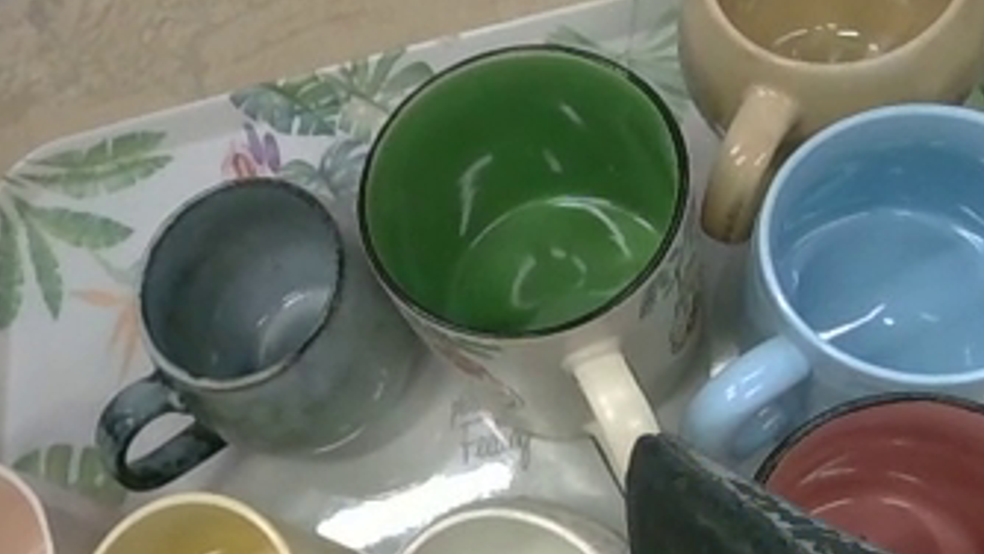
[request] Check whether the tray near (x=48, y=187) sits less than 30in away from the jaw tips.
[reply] Yes
